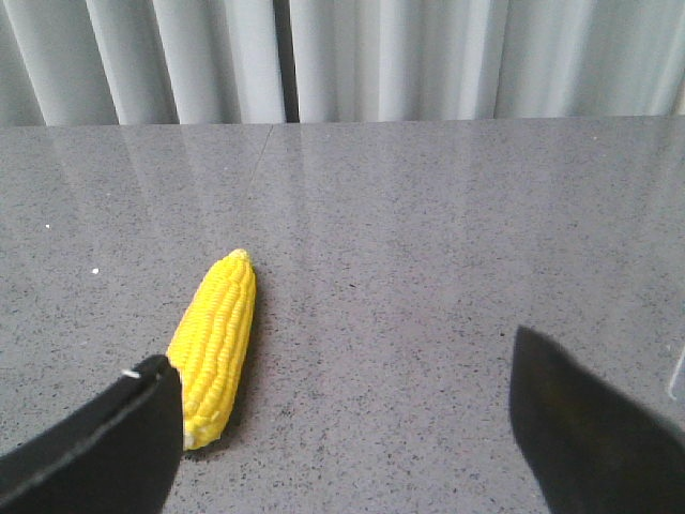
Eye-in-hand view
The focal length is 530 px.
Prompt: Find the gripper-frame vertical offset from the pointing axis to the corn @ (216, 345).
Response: down: 10.5 cm

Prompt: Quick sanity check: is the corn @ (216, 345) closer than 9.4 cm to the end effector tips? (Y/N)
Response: N

